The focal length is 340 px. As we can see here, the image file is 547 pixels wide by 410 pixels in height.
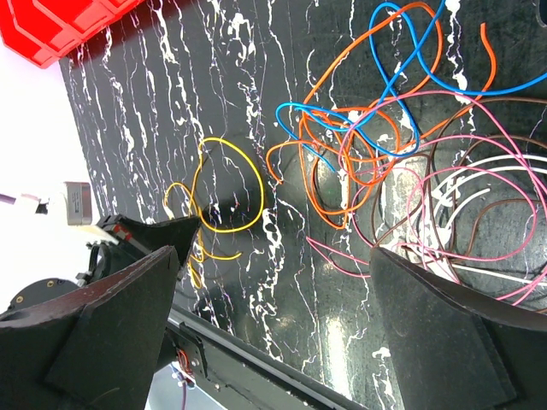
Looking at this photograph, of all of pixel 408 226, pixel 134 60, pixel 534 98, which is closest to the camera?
pixel 534 98

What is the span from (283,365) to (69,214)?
29.8 cm

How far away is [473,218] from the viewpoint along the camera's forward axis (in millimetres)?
221

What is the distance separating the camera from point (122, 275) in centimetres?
10.6

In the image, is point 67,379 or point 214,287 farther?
point 214,287

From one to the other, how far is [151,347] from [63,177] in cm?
75.4

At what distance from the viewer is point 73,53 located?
23.28 inches

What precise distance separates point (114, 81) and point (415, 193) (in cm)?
48.2

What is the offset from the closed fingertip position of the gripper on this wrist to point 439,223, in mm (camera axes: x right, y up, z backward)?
(118, 9, -88)

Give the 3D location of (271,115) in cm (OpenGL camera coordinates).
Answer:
(-0.5, 8.8, -31.7)

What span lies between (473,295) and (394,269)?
0.106 feet

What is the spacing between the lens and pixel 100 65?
0.533 metres

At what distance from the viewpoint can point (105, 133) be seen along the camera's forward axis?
0.592m

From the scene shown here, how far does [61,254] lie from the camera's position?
29.09 inches

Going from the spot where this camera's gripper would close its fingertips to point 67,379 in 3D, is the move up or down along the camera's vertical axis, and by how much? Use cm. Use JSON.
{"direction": "down", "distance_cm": 1.8}

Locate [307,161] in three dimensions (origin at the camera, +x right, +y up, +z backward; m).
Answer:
(0.027, 0.042, -0.303)

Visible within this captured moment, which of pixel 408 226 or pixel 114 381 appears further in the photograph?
pixel 408 226

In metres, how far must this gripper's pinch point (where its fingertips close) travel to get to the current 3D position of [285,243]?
0.205

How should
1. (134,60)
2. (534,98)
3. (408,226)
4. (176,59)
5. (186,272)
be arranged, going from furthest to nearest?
(186,272) > (134,60) > (176,59) > (408,226) > (534,98)

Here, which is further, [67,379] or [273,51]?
[273,51]

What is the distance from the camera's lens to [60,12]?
44.7 cm

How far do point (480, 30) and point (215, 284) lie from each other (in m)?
0.410

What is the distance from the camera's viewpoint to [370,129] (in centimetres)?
25.4

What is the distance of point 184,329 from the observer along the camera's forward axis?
0.586 m

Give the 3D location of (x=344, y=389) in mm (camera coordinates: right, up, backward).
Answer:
(72, -193, -353)

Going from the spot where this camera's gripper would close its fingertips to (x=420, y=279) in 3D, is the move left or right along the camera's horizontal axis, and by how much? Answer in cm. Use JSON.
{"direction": "right", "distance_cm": 4.5}
